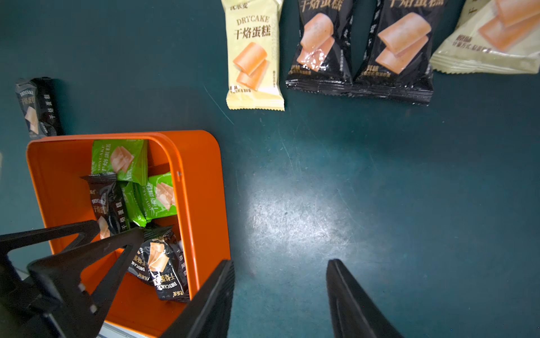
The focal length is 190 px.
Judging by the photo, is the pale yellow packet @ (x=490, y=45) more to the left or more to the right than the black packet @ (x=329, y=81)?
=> right
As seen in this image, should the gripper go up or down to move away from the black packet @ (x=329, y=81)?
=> down
